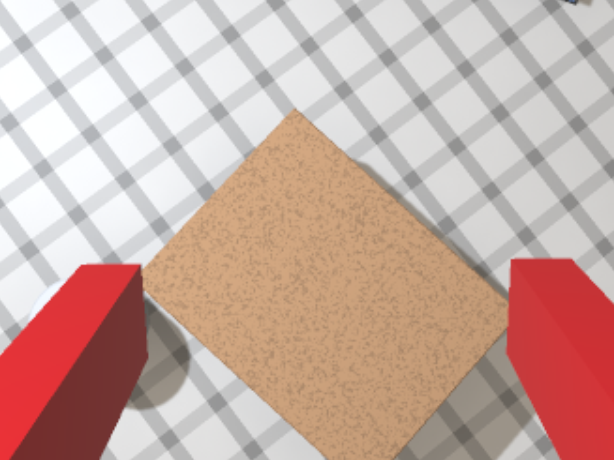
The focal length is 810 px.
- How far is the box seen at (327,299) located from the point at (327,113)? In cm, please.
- 12.4 centimetres.
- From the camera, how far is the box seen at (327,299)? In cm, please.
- 35.4 centimetres.
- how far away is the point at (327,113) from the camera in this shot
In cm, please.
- 43.6 centimetres.
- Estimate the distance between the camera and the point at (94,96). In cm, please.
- 43.3 centimetres.
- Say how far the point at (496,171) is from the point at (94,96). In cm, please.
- 22.0 centimetres.
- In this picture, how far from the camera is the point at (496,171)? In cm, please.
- 43.7 centimetres.
